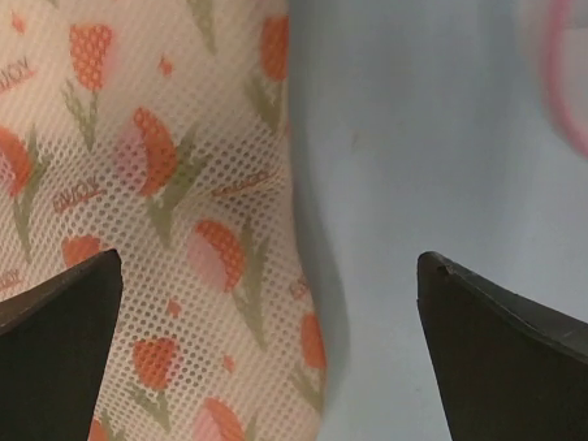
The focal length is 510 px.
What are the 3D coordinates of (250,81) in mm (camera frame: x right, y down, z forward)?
(-14, -46, 165)

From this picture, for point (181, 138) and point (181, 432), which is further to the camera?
point (181, 432)

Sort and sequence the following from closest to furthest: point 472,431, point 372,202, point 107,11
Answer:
point 472,431, point 107,11, point 372,202

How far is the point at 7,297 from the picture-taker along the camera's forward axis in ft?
0.650

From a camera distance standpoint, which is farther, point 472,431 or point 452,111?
point 452,111

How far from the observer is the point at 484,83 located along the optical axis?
0.175m

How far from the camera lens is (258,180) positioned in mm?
179

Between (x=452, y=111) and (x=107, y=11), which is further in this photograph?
(x=452, y=111)

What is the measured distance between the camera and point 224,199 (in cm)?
17.8

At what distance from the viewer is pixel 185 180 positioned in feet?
0.572

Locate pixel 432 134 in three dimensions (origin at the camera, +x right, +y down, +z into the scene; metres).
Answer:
(0.050, -0.031, 0.185)

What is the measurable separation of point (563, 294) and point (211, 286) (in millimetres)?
124

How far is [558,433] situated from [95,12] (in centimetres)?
16.3

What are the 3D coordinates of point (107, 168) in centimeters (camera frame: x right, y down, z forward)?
(-6.5, -1.8, 17.4)

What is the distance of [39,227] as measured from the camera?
0.184 m

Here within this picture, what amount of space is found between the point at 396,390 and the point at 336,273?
0.178ft

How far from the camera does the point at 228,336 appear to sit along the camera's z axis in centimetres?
19.0

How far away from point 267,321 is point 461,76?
0.367ft

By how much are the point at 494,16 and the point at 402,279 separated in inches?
3.91

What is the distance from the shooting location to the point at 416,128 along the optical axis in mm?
187

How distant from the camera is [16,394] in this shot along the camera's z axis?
0.288 feet

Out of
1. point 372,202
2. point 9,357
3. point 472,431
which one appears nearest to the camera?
point 9,357

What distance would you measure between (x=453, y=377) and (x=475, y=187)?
83 mm
